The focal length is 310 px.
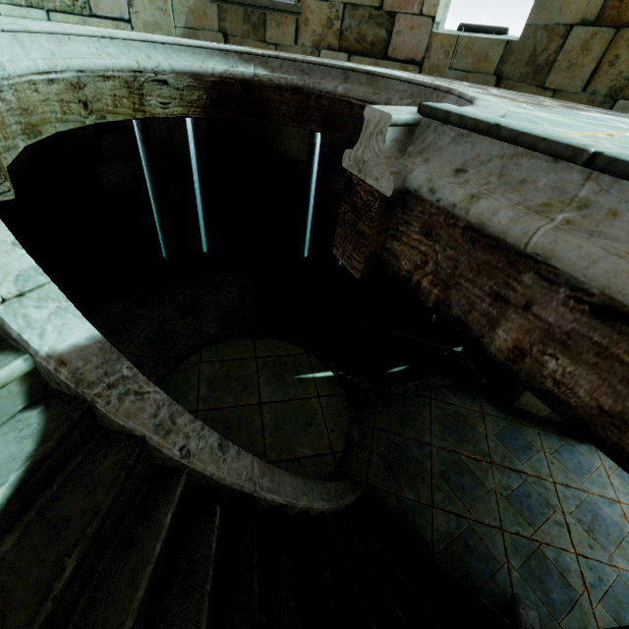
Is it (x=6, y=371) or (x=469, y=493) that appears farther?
(x=469, y=493)

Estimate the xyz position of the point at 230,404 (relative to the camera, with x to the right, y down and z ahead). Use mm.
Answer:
(-1393, 1491, 5215)

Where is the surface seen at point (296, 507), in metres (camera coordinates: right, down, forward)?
(-0.15, 1.64, 2.67)

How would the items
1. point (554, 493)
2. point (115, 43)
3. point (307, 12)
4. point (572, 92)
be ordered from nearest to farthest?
point (115, 43), point (572, 92), point (554, 493), point (307, 12)

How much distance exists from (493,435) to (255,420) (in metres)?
4.03

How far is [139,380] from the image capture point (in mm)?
1795

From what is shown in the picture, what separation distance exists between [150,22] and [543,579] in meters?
9.64

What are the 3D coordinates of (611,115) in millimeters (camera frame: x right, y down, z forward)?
(2941, -1969, 3111)

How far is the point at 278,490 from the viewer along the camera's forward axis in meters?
2.52

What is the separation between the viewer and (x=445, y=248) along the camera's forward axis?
117cm

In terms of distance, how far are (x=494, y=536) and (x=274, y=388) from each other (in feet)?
12.4

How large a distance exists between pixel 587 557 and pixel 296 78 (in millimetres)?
6996

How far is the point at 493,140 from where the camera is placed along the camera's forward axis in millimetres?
981

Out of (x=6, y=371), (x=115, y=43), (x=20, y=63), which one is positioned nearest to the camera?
(x=6, y=371)

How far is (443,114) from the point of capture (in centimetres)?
109

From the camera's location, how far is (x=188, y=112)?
358 cm

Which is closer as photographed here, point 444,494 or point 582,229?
point 582,229

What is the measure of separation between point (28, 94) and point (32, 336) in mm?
2088

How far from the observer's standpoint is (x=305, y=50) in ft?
18.4

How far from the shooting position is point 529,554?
13.4 feet

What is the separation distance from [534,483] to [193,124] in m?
8.64

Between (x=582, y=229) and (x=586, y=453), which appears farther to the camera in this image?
(x=586, y=453)

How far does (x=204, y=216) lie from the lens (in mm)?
7273
